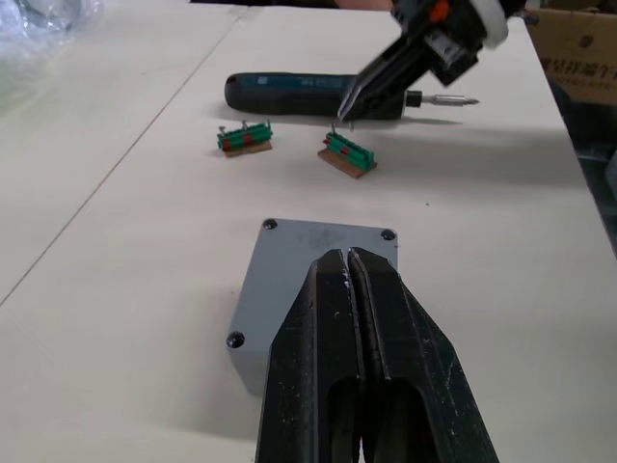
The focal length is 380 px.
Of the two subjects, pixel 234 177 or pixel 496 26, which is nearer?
pixel 496 26

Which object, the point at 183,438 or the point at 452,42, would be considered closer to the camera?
the point at 183,438

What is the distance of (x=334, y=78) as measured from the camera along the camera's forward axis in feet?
1.099

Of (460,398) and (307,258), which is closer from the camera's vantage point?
(460,398)

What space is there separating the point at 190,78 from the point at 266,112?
0.121 meters

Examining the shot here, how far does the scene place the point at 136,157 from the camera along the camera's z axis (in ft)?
1.070

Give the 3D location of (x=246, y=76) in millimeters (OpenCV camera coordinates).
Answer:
(-61, -144, 347)

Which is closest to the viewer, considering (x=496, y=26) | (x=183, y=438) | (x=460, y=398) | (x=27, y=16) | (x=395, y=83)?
(x=460, y=398)

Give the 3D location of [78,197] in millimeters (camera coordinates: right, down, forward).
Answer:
(-186, -28, 297)

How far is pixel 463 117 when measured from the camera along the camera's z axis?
1.189 feet

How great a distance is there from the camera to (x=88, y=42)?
0.472 meters

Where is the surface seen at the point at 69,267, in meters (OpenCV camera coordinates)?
(-0.165, 0.024, 0.253)

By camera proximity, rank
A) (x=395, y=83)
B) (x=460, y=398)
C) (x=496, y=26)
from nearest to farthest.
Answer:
(x=460, y=398), (x=496, y=26), (x=395, y=83)

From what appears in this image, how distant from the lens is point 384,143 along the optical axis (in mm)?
335

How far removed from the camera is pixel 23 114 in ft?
1.212

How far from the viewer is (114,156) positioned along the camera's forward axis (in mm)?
328

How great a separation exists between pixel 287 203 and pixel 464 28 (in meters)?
0.166

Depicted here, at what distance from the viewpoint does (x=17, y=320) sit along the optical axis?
22.8 centimetres

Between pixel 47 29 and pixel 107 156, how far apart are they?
26.3 centimetres

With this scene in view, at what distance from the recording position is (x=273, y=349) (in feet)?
0.206

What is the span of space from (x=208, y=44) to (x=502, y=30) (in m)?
0.360

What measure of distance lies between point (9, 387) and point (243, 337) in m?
0.145

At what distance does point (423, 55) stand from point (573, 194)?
0.160 meters
